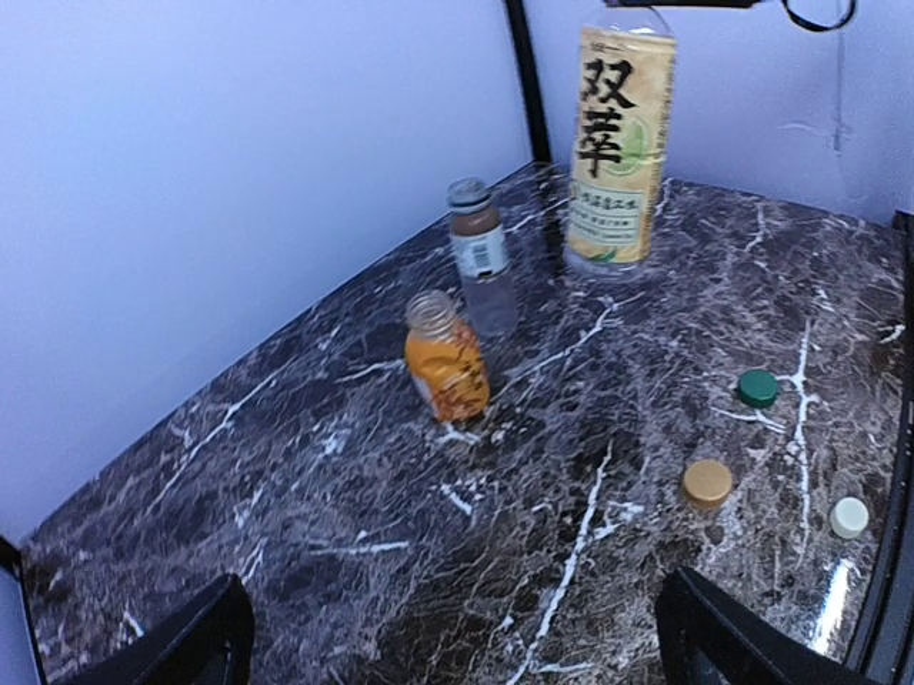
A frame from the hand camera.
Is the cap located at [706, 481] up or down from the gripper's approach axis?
down

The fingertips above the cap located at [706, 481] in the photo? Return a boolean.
false

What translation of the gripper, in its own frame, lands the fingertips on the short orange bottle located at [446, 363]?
left: 0.1 in; down: 3.6 in; forward: 11.9 in

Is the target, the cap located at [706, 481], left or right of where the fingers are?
right

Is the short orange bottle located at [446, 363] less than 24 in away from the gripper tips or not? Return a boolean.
true

